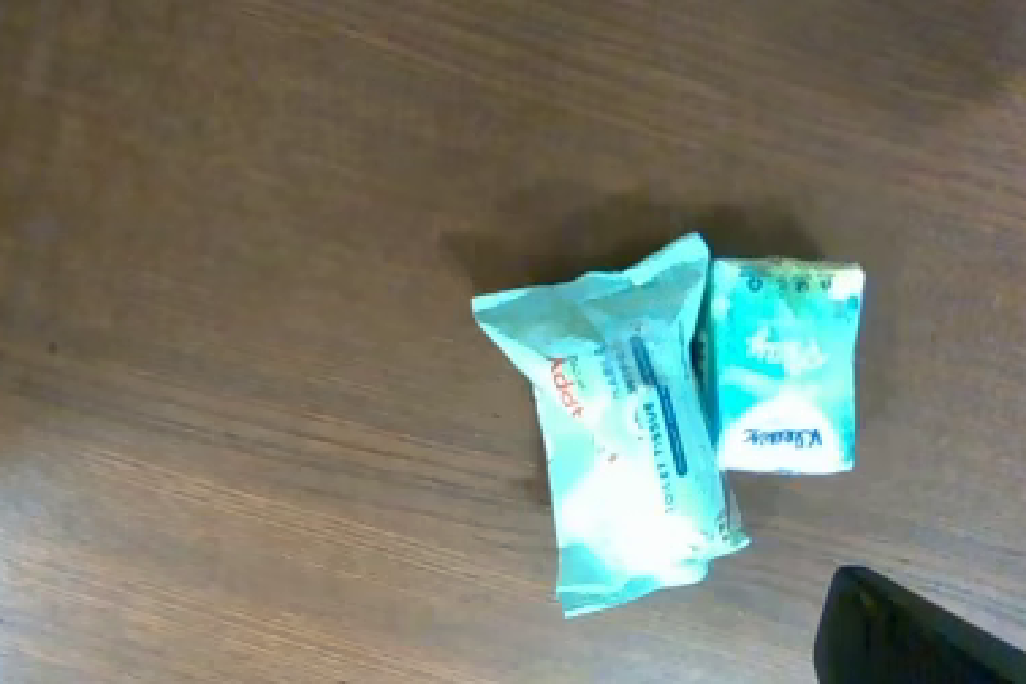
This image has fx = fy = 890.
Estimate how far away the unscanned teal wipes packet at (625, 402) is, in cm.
33.5
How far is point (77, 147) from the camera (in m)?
0.342
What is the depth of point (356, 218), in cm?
34.1
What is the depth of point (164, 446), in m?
0.353
